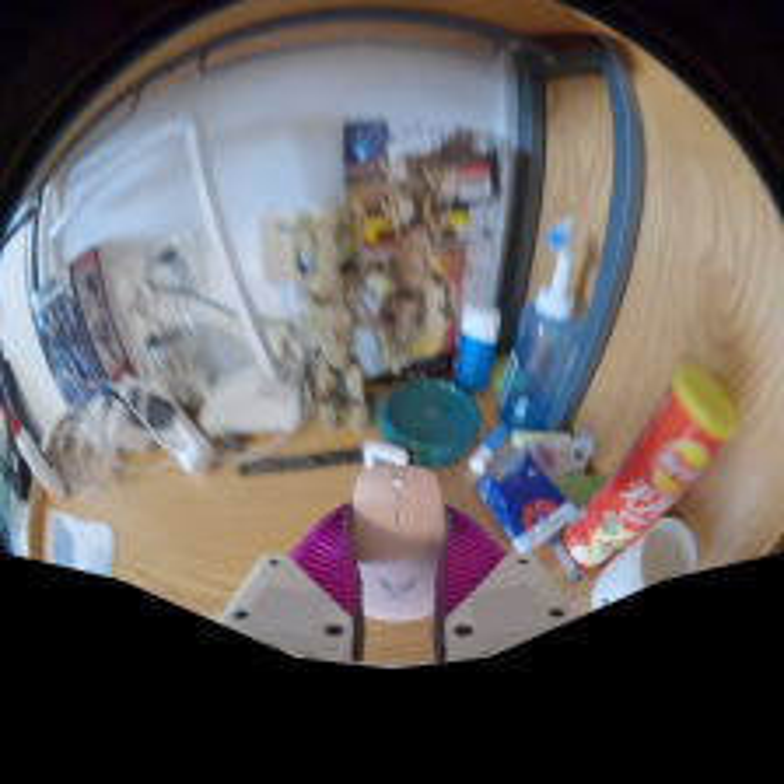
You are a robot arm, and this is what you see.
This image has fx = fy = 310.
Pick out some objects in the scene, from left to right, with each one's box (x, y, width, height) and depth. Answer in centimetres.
white power strip: [116, 374, 98, 98]; 30.2 cm
black ruler: [238, 448, 126, 28]; 35.3 cm
teal round container: [378, 382, 102, 87]; 35.7 cm
blue white bottle: [455, 304, 45, 88]; 35.7 cm
blue snack packet: [476, 452, 102, 101]; 28.5 cm
clear blue bottle: [500, 220, 78, 210]; 28.2 cm

